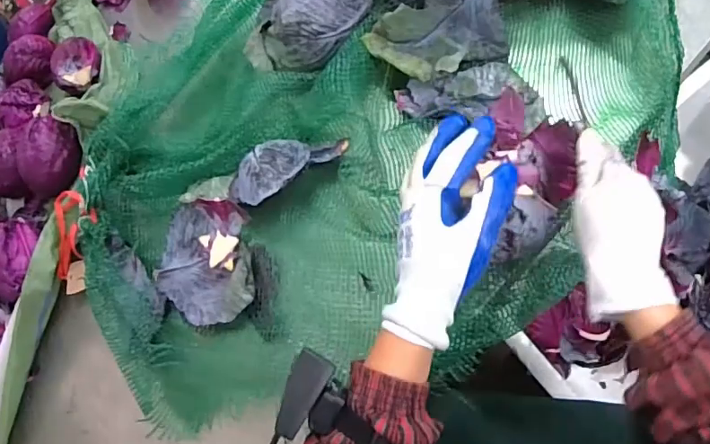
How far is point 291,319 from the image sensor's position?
550 mm

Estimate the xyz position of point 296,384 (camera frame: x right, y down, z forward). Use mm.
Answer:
(-50, 121, 408)

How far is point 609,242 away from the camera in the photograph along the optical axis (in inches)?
14.58

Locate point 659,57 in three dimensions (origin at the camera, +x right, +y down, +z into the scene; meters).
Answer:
(0.303, -0.166, 0.477)

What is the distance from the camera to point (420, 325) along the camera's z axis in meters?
0.400

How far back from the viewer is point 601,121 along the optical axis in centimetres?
52.1

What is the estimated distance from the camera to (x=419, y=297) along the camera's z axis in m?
0.408

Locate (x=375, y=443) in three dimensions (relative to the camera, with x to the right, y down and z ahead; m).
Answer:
(0.005, 0.160, 0.381)

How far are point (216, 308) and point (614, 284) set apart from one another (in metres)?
0.413

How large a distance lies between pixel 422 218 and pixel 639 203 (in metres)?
0.168

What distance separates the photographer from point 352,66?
0.554m

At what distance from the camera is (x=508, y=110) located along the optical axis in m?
0.478

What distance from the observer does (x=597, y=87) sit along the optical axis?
0.534 meters

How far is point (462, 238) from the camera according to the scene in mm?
394

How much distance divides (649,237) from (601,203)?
0.166 feet
